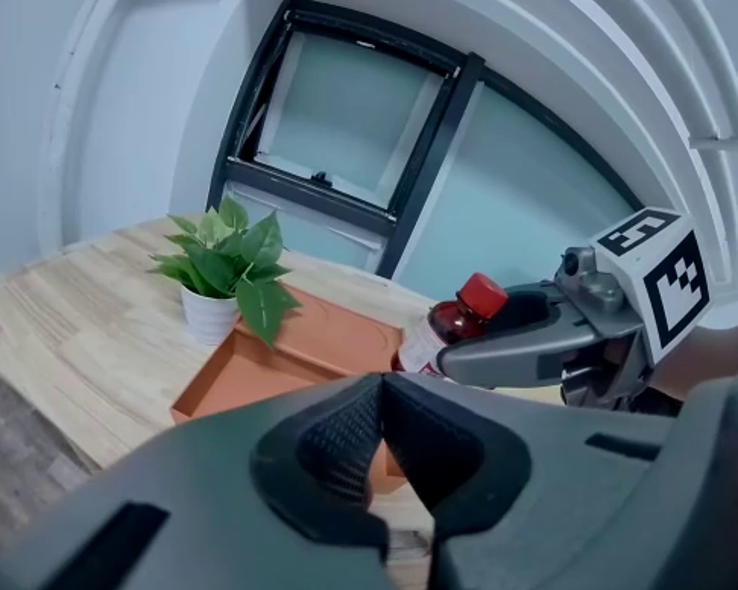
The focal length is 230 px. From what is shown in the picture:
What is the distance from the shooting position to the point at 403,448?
9.6 cm

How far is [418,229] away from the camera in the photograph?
3.580 feet

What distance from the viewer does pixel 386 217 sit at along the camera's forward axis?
0.996m

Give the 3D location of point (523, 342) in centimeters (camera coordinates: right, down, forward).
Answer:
(9.1, 3.0, 12.2)

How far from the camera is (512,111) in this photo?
802 mm

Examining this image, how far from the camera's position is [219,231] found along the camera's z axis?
29.1 centimetres

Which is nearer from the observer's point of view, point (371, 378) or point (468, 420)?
point (468, 420)

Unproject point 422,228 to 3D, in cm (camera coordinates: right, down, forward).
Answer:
(27.2, -33.3, 109.7)

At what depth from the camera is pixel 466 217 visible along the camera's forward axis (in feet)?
3.520

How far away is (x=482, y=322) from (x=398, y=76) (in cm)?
124.4

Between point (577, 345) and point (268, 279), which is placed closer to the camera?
point (577, 345)

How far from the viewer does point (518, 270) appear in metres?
1.207

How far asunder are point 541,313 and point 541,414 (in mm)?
141

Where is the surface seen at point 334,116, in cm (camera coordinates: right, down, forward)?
(-17.7, -87.9, 92.4)

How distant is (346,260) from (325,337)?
84.9 centimetres

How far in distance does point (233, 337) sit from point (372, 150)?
109.3 centimetres

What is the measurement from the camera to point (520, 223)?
1076 millimetres

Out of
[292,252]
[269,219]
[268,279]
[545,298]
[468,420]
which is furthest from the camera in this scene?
[292,252]

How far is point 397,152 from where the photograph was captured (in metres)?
1.015

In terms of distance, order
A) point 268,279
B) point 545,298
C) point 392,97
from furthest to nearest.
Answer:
point 392,97 > point 268,279 > point 545,298

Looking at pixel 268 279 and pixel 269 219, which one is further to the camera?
pixel 268 279

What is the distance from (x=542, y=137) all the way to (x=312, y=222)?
1297 mm

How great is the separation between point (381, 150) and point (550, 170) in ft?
3.076
